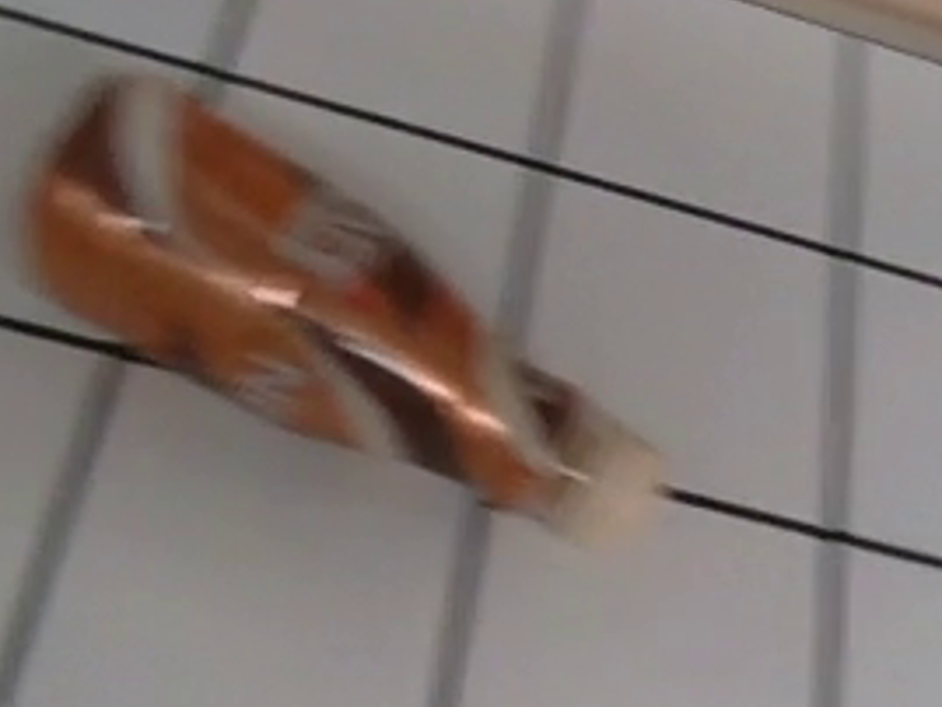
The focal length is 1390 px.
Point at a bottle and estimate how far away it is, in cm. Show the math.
Pixel: (320, 341)
Edges: (47, 147), (630, 527)
Apparent size = sqrt((630 - 47)**2 + (527 - 147)**2) = 696 px
True size ~ 16.2 cm
Depth = focal length * true size / apparent size = 1390 * 16.2 / 696 = 32.4 cm
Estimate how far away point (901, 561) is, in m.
0.389
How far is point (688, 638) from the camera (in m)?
0.361
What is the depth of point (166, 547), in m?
0.336
